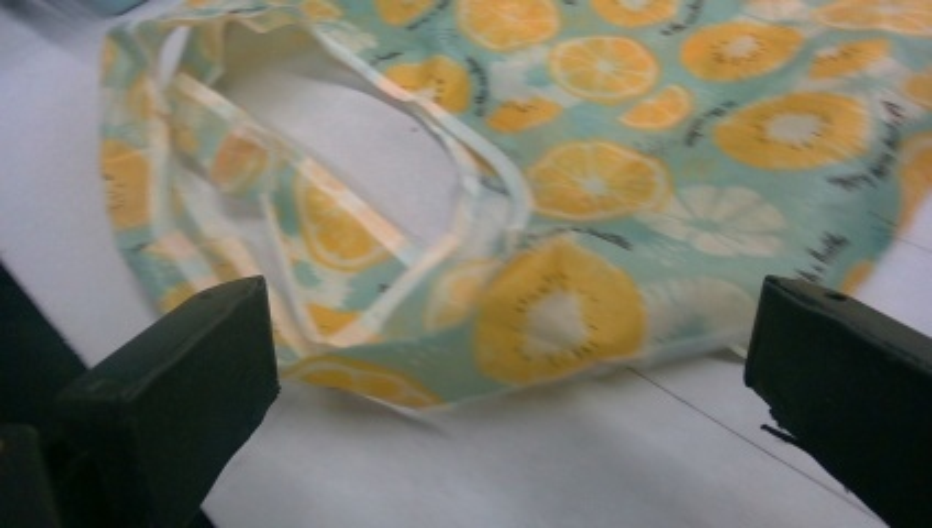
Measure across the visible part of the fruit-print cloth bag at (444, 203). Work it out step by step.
Actual span ≈ 28.9 cm
Opposite edges: (108, 203), (919, 203)
Apparent span = 919 − 108 = 811 px
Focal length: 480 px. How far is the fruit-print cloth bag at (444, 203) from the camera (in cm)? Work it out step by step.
Depth = focal length × actual span / apparent span = 480 × 28.9 / 811 = 17.1 cm
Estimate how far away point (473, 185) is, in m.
0.19
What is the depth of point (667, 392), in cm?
14.2
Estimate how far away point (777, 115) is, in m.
0.18
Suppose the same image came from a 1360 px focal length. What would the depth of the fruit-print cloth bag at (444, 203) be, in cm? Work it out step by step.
Depth = focal length × actual span / apparent span = 1360 × 28.9 / 811 = 48.5 cm
